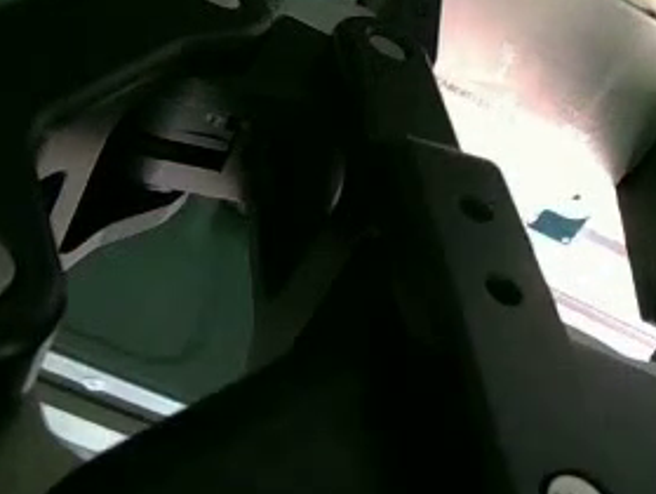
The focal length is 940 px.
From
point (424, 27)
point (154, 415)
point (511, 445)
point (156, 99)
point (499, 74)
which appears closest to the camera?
point (511, 445)

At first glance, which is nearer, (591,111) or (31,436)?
(31,436)

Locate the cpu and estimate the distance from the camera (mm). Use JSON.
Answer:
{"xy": [558, 48], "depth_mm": 141}

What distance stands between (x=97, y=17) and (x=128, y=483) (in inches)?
2.02

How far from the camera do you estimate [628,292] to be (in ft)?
1.430

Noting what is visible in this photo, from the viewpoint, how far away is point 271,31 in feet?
0.380

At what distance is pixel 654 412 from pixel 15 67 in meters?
0.066

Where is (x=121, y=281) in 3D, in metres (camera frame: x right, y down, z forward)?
(-0.063, 0.010, 0.308)

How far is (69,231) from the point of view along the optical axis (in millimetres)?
105

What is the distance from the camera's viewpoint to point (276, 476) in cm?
6.9

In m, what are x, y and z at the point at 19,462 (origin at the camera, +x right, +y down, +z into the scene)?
(-0.021, 0.015, 0.071)

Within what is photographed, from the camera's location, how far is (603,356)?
0.290 feet

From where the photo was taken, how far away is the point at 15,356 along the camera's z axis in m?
0.068

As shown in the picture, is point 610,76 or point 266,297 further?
point 610,76

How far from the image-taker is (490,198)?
3.53 inches

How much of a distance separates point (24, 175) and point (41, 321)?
0.58 inches

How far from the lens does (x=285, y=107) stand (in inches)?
4.27

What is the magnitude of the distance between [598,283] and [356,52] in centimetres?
35.3
